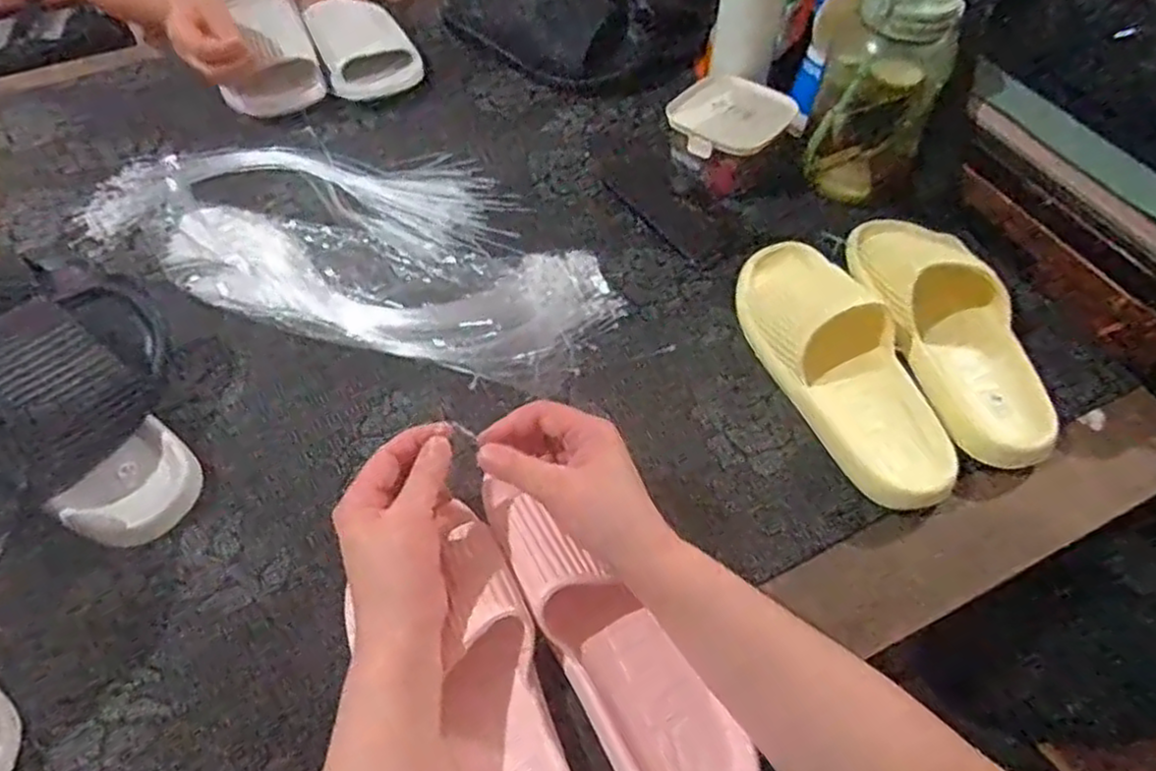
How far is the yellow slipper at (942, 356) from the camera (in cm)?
59.8
